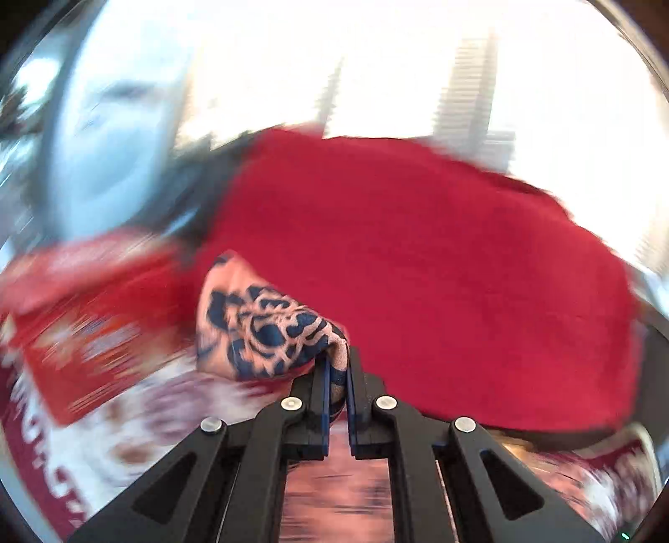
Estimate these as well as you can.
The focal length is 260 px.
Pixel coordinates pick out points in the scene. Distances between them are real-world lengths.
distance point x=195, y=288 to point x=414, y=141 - 25 in
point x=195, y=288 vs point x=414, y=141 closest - point x=195, y=288
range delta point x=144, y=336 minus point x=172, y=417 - 2 in
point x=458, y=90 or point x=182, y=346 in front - point x=182, y=346
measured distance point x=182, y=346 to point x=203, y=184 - 17 in
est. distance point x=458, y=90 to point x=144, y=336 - 38 in
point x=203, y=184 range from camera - 24 in
